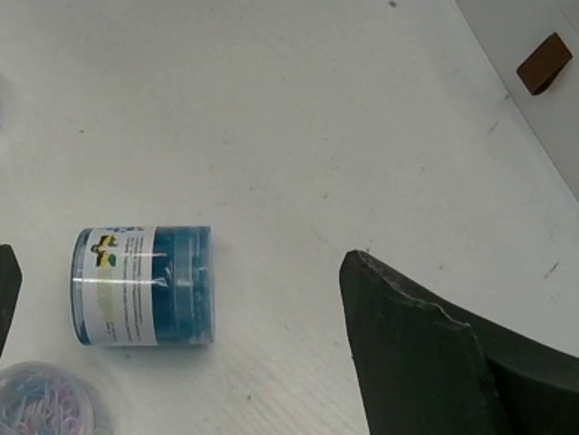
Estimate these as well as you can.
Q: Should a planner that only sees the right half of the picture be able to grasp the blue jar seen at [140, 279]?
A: No
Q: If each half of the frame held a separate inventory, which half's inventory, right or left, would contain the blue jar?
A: Left
